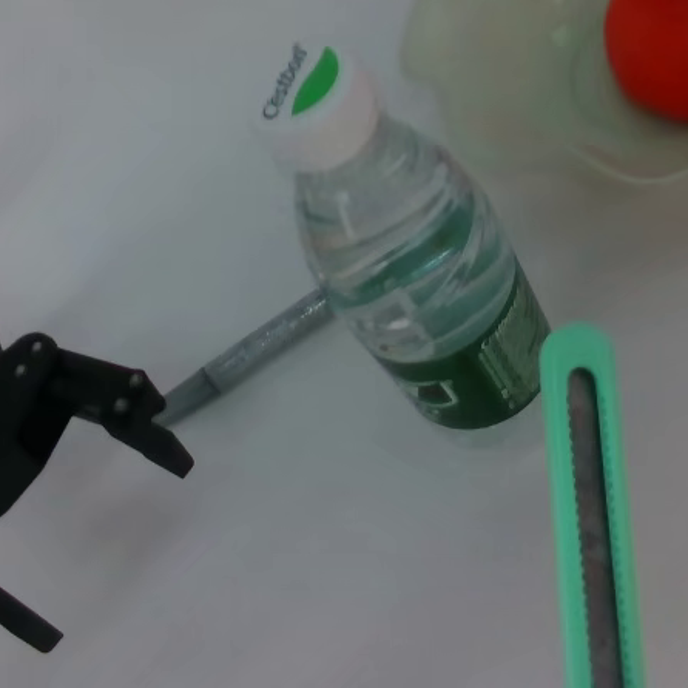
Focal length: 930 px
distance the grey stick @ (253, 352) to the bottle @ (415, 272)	167 mm
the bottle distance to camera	269 mm
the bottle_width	56 mm
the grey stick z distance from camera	420 mm
